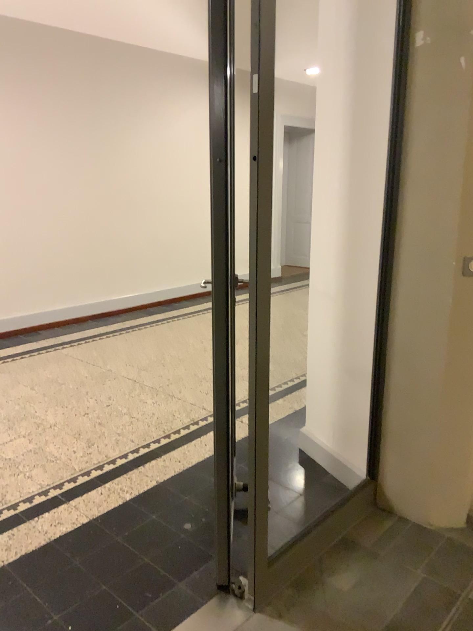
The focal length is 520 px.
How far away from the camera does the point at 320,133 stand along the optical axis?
102 inches

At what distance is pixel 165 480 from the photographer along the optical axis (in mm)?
2678

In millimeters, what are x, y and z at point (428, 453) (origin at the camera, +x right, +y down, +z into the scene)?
(849, 637, 2301)

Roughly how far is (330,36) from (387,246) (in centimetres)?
105

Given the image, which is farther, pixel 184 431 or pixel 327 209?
pixel 184 431

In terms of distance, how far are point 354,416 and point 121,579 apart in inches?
50.0

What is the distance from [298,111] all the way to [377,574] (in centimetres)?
306

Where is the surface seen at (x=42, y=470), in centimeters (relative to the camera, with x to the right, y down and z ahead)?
(-103, 86, 277)

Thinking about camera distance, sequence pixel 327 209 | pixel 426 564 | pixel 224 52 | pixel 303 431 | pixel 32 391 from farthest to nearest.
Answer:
1. pixel 32 391
2. pixel 303 431
3. pixel 327 209
4. pixel 426 564
5. pixel 224 52

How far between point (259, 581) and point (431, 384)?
106 centimetres

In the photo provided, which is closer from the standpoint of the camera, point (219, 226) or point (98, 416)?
point (219, 226)

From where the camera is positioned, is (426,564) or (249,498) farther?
(426,564)

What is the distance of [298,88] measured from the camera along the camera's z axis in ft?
12.4

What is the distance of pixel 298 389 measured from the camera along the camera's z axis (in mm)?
1873

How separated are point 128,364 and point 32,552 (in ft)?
7.54

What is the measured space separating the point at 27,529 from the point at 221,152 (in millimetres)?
1820

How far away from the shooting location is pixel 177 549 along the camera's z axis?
2176mm

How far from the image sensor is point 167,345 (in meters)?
4.87

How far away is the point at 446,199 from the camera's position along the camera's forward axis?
2051 mm

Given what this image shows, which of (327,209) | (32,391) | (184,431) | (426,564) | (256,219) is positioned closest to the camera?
(256,219)

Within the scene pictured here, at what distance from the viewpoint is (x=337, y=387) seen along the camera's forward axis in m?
2.65

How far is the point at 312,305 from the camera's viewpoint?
2721 millimetres

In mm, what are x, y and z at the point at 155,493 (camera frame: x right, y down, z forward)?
(-394, 905, 2570)
